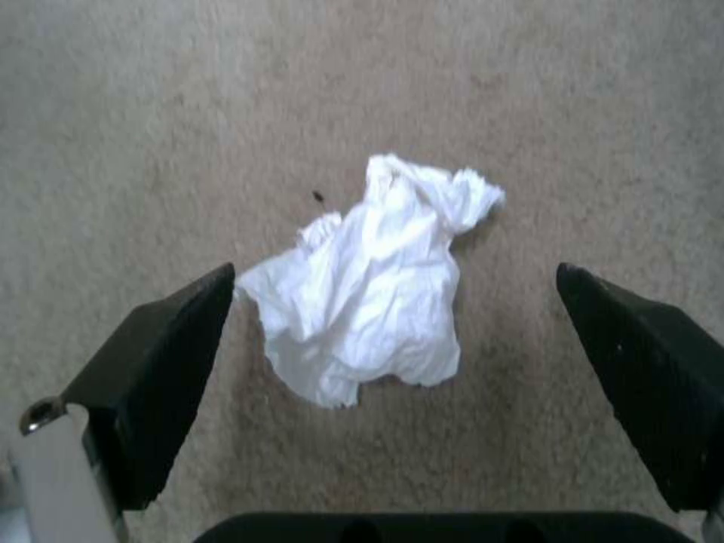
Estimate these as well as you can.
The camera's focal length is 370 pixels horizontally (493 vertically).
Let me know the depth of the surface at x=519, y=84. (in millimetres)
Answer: 142
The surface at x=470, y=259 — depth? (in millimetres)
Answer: 128
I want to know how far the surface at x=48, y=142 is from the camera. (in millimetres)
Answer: 140
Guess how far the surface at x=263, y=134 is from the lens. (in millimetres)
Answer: 141
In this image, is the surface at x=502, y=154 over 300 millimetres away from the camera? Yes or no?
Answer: no
